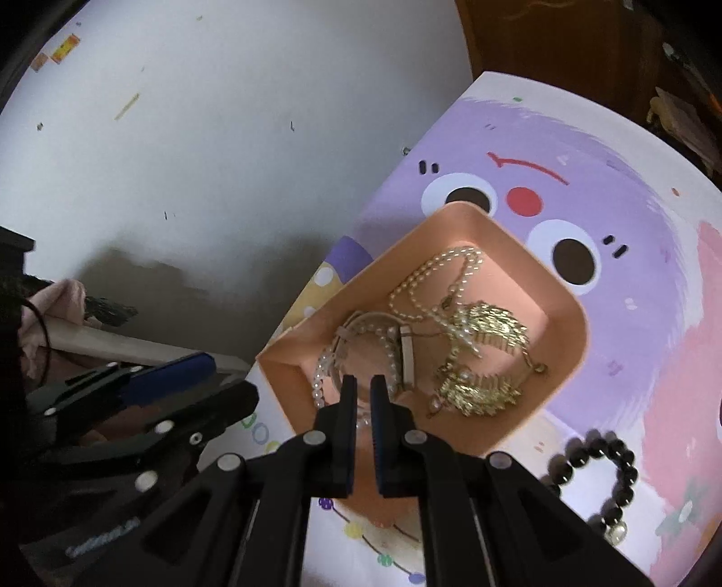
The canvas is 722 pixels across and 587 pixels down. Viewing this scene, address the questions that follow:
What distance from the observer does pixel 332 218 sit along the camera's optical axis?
0.873m

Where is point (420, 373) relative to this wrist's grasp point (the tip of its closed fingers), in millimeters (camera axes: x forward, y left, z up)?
(51, -39, -6)

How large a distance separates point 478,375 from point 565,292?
76mm

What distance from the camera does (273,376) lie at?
176 mm

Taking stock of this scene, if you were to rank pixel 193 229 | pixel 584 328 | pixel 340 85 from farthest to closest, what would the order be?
pixel 340 85 → pixel 193 229 → pixel 584 328

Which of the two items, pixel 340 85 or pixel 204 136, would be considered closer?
pixel 204 136

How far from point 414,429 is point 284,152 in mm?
721

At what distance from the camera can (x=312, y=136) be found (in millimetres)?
639

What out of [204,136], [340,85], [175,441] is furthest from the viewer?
[340,85]

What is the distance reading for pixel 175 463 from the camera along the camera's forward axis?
0.067 m

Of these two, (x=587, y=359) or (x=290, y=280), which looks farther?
(x=290, y=280)

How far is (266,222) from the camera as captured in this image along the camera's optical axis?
2.265ft

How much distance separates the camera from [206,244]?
1.912 ft

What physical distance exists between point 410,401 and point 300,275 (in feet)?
2.558

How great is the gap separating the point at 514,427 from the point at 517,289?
0.324 feet

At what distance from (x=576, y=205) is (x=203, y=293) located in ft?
2.506

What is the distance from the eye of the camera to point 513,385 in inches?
6.04

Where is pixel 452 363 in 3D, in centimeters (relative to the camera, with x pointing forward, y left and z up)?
(17.4, -6.0, -3.5)

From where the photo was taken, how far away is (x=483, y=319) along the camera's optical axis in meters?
0.171

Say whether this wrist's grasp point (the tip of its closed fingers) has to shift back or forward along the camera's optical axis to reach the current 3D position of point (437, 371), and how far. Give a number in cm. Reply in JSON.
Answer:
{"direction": "forward", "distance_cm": 4.7}

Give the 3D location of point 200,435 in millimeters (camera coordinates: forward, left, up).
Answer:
(85, 62, -48)

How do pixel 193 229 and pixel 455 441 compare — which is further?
pixel 193 229

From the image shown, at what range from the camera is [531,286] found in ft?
0.517

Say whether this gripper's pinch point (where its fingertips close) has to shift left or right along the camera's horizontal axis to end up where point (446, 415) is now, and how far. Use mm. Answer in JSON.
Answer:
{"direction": "right", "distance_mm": 54}

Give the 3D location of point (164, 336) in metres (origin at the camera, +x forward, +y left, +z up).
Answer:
(0.591, 0.522, -0.066)

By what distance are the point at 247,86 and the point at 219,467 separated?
694mm

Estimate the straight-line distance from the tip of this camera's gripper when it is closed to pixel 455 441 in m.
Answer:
0.079
